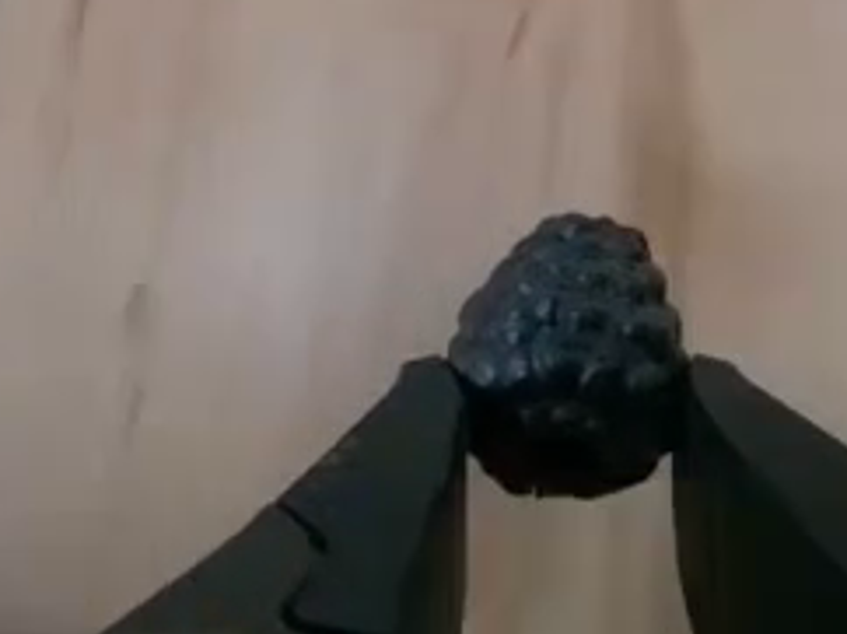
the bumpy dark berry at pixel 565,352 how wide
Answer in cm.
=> Roughly 2.1 centimeters
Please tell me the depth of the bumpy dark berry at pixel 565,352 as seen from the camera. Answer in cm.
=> Roughly 10.2 centimeters
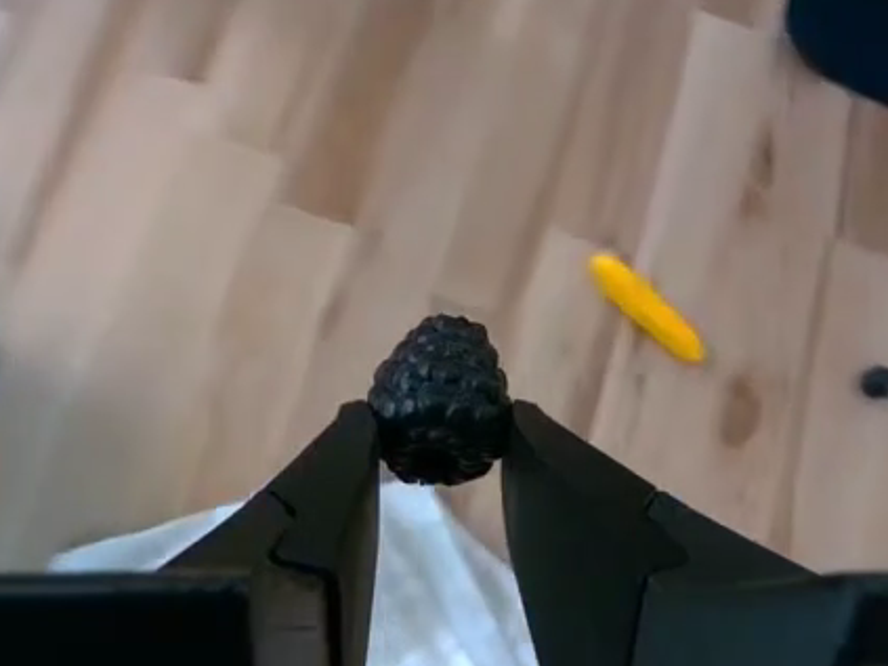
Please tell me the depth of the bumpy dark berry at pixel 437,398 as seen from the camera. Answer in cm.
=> Roughly 10.1 centimeters
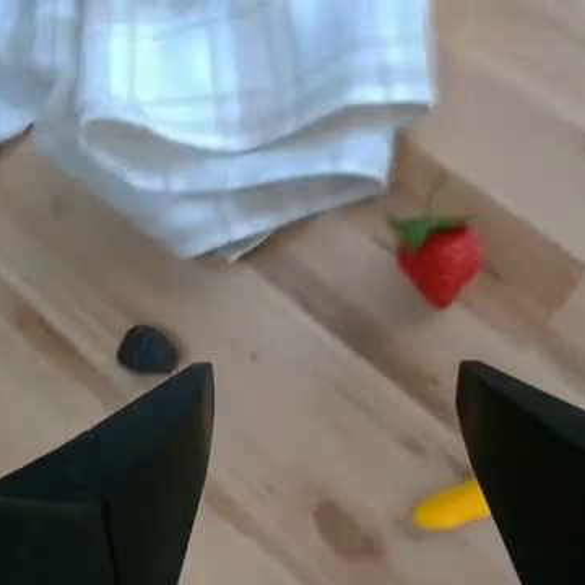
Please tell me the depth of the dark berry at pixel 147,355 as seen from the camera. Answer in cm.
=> Roughly 23.9 centimeters
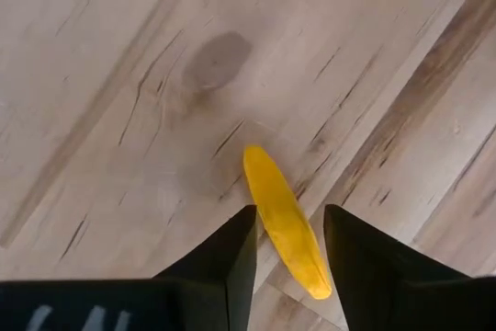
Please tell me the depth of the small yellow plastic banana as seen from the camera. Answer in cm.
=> Roughly 11.1 centimeters
